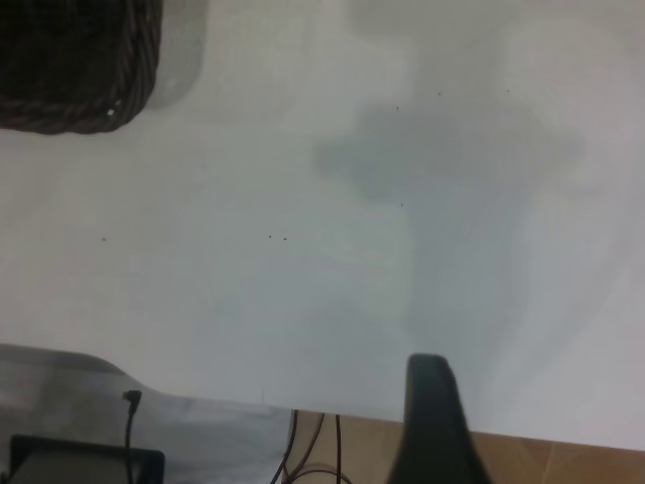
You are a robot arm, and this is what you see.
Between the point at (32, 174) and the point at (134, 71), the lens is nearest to the point at (134, 71).
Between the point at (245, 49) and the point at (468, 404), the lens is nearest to the point at (245, 49).
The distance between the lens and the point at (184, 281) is 409 millimetres.
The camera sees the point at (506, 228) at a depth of 397 millimetres.
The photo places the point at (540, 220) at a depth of 396 millimetres.
